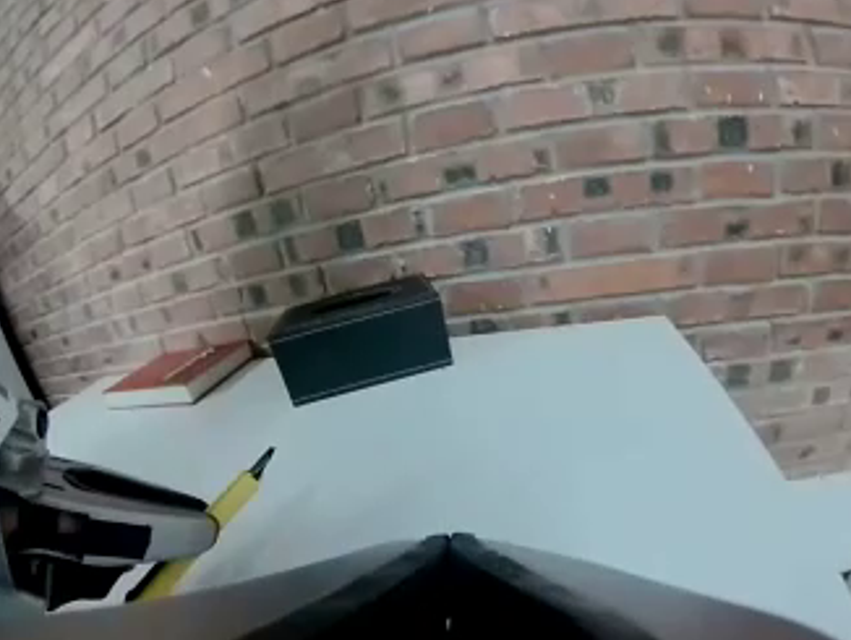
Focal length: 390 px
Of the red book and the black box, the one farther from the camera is the red book.
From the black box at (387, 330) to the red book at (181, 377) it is 37.5 centimeters.
